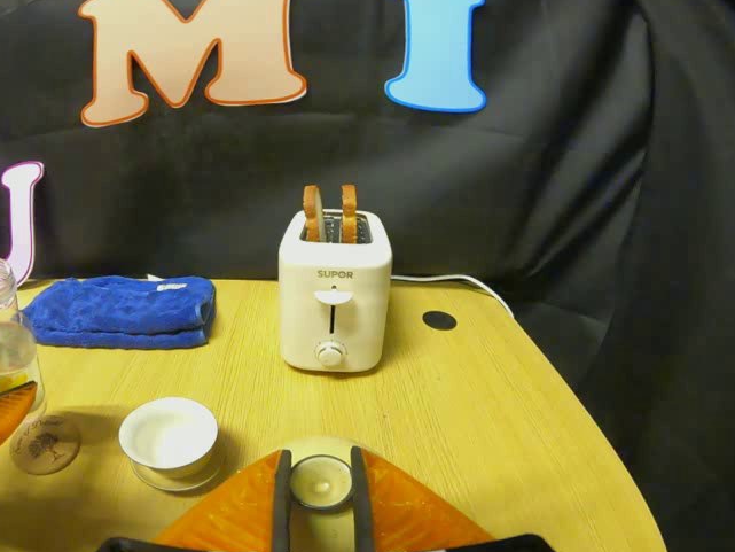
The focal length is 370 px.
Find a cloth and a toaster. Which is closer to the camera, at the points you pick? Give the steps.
Cloth: pixel (109, 311), depth ≈ 49.9 cm
Toaster: pixel (334, 274), depth ≈ 37.2 cm
Comparison: 37.2 < 49.9
Closer: toaster
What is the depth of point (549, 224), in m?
0.566
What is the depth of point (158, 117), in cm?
49.5
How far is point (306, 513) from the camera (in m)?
0.114
